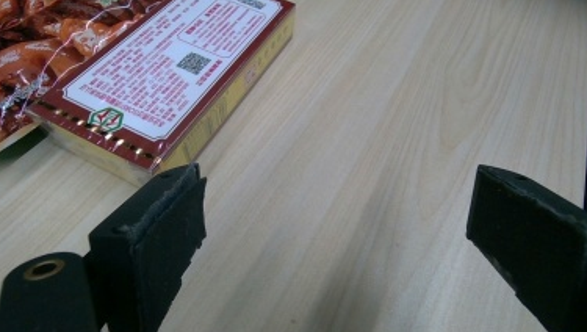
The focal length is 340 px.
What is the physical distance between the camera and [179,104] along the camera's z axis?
5.54 inches

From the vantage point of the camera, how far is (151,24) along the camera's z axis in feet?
0.538

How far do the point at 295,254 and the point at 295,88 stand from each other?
3.50 inches

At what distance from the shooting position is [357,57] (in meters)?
0.198

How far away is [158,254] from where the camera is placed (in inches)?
2.77

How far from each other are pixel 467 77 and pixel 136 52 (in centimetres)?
17.9

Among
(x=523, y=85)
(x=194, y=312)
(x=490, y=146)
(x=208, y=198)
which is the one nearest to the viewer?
(x=194, y=312)

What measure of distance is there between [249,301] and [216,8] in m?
0.141

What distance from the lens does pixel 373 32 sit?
210 millimetres

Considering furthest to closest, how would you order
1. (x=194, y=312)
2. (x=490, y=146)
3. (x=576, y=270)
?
(x=490, y=146), (x=194, y=312), (x=576, y=270)

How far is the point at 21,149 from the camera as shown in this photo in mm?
151

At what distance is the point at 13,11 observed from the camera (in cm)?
18.0

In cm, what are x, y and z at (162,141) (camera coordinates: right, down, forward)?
(-5.0, -0.9, 13.1)

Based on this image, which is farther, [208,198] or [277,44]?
[277,44]

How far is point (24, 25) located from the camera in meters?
0.173

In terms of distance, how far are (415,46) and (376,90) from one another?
0.163 ft

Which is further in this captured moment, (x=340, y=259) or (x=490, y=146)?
(x=490, y=146)

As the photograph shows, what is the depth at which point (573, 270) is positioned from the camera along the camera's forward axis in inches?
2.42

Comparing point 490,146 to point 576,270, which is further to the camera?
point 490,146

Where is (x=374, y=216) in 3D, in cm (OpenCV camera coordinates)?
(3.6, 2.2, 14.7)

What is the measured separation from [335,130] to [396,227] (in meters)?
0.055

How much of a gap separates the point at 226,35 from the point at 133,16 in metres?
0.064

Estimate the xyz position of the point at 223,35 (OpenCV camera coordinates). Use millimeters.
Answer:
(-34, -63, 164)
